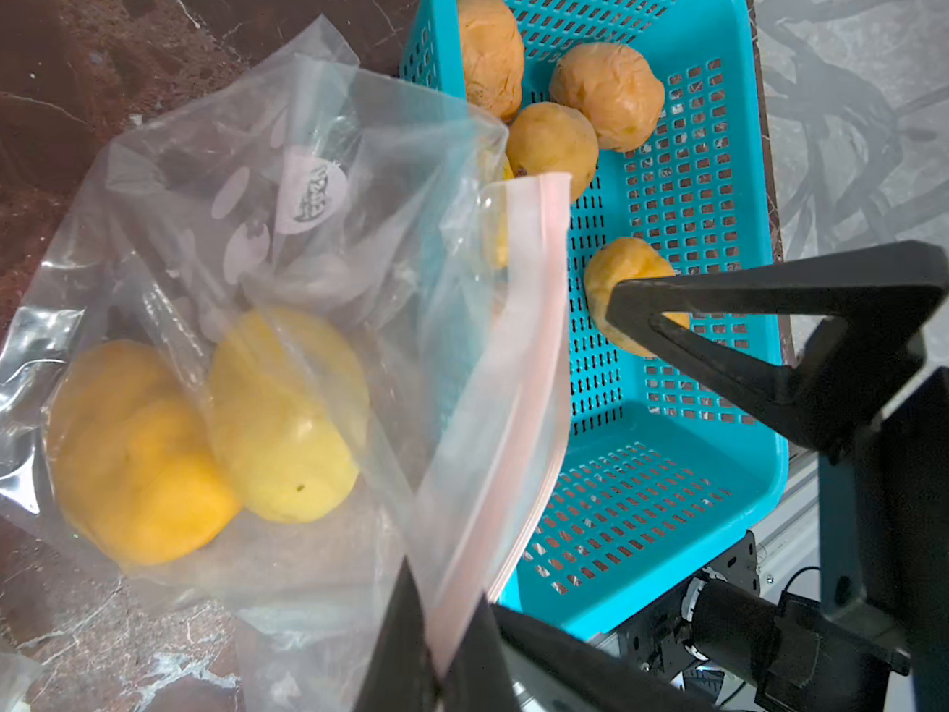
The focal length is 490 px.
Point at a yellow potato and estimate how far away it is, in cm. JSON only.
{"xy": [604, 80], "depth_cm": 33.8}
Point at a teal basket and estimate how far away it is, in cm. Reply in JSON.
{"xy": [671, 478], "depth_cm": 35.6}
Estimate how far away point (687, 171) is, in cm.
37.7
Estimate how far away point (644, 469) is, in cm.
36.6
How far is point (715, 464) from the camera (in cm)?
36.4
